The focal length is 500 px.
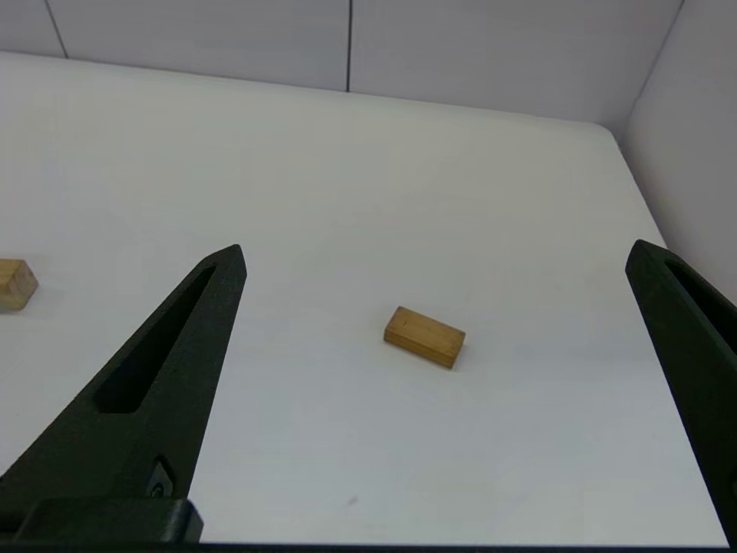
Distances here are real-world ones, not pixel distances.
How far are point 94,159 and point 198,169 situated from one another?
0.106 m

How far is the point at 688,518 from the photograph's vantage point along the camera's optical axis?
1.006 ft

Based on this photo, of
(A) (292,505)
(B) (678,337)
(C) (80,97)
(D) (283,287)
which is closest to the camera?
(B) (678,337)

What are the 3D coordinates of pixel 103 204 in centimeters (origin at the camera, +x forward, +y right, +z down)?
(47.6, -24.9, -6.8)

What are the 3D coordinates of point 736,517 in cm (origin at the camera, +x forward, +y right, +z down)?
(7.8, 6.0, 4.0)

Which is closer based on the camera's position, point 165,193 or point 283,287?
point 283,287

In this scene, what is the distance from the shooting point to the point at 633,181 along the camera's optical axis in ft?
1.871

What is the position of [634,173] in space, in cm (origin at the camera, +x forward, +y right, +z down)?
(60.5, 33.3, -12.8)

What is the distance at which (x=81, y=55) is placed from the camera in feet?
2.185

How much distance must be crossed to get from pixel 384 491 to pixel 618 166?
486 millimetres

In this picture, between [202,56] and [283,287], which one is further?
[202,56]

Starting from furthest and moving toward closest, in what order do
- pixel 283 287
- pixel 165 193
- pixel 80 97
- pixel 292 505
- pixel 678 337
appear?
pixel 80 97 > pixel 165 193 > pixel 283 287 > pixel 292 505 > pixel 678 337

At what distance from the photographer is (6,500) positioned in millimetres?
64

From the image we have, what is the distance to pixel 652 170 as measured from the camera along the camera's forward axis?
56.1 centimetres

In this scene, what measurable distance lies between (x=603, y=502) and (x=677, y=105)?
1.428ft

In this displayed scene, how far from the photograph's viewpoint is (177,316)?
0.327 feet

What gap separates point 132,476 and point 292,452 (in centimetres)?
26.7

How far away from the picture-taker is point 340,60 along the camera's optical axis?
24.98 inches

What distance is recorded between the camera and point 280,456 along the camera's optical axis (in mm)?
320

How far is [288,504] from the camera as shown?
30.0 cm

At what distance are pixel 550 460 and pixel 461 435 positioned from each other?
0.062m

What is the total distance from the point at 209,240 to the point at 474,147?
1.075 ft

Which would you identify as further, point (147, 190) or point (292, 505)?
point (147, 190)
